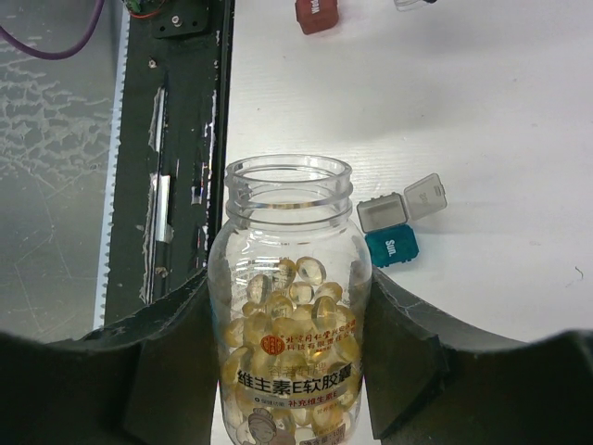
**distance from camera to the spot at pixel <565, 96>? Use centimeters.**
29.7

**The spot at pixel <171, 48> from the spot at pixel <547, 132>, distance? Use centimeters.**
37.9

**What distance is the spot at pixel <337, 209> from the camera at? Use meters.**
0.089

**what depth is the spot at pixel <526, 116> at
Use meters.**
0.302

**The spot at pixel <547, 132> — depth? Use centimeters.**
29.7

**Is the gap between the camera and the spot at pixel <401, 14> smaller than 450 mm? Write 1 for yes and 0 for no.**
1

